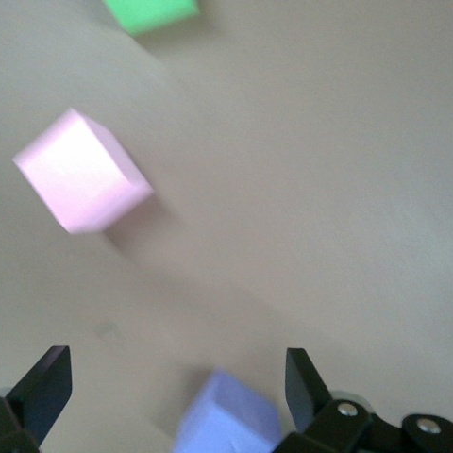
In the camera view, is neither 'the gripper is right of the purple block at (83,175)' nor 'the purple block at (83,175) is left of the gripper' false? Yes.
Would the green block at (138,16) be cut away before the middle if you cropped the photo bit by bit from its right side? No.
To tow the green block at (138,16) further from the centre of the photo, which side of it should the rope be tied to, right or left? Left.
